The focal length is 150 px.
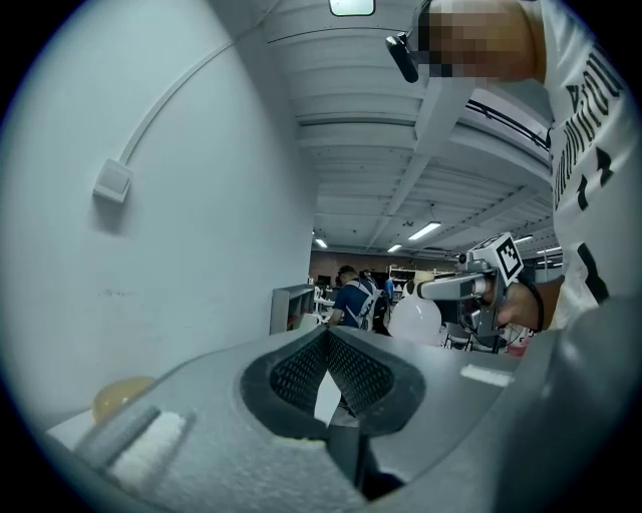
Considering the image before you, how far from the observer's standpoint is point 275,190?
1.047 meters

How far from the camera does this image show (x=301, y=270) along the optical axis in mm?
1811

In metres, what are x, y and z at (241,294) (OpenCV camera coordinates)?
(-0.450, 0.227, 0.772)

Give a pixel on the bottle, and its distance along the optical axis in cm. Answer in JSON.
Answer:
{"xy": [414, 320], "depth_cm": 18.1}

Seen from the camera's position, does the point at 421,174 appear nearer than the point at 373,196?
Yes

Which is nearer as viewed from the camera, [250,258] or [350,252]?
[250,258]

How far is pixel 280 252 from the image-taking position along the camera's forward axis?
4.065ft

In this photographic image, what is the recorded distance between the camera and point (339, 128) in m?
1.221

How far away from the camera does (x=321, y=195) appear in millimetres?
2822

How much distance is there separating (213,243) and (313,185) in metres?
1.767

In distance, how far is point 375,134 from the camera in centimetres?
116.0

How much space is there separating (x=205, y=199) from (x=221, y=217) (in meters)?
0.114

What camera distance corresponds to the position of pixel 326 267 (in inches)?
214.93

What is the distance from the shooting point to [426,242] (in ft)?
15.196

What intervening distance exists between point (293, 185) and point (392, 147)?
1.223 metres

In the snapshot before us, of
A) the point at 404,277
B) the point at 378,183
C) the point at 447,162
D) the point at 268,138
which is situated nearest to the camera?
the point at 268,138

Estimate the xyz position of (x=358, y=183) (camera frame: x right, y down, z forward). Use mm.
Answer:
(588, -1125, 2275)

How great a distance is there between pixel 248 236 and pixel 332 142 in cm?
118.0
